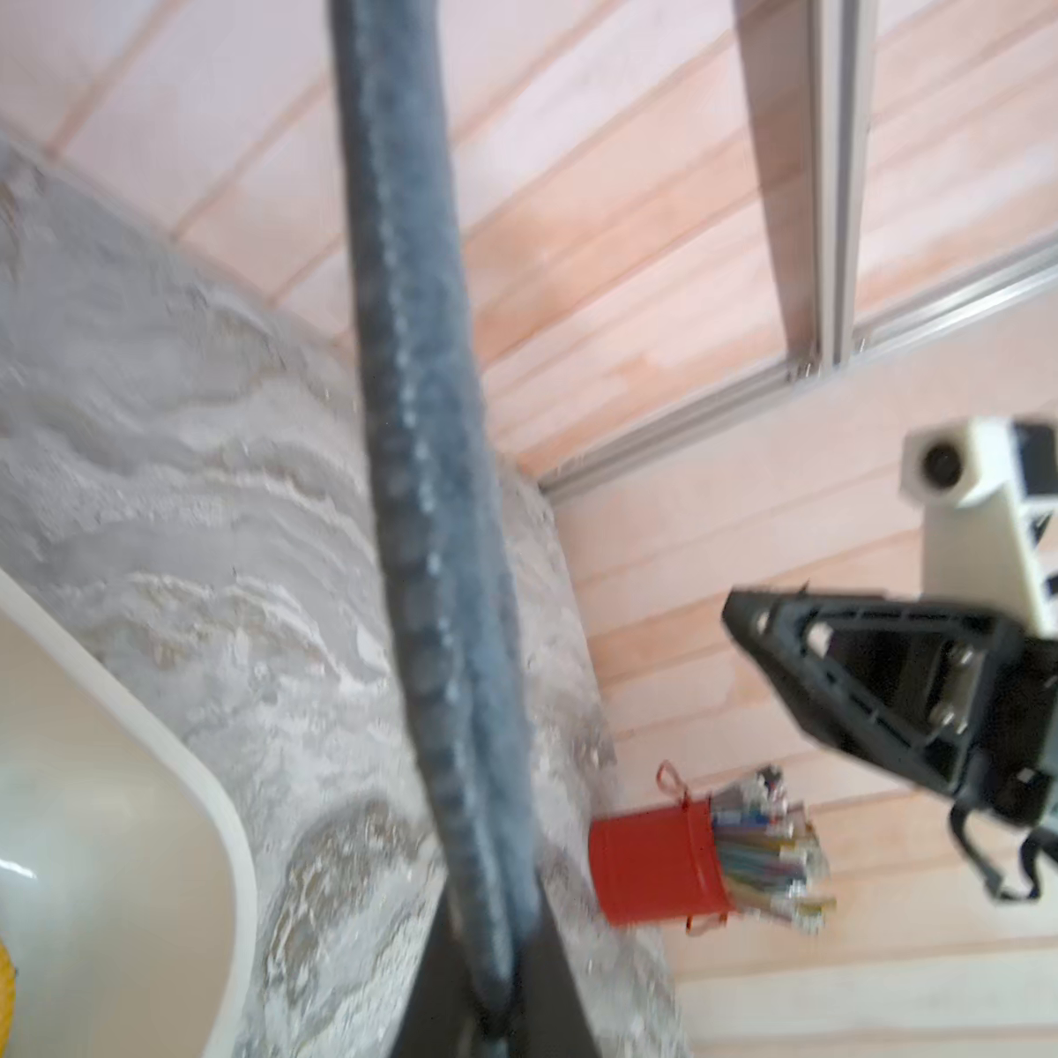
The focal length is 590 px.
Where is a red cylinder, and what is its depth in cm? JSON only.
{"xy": [654, 865], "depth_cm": 51.0}
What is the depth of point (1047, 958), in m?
0.548
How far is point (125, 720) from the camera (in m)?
0.164
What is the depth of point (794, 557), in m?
0.690
